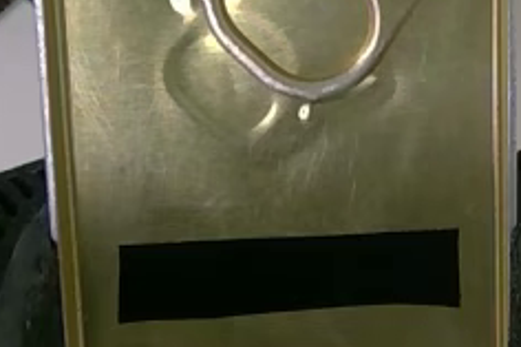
How long would the black strip be if I held it up to a ruler? [cm]
4.0 cm
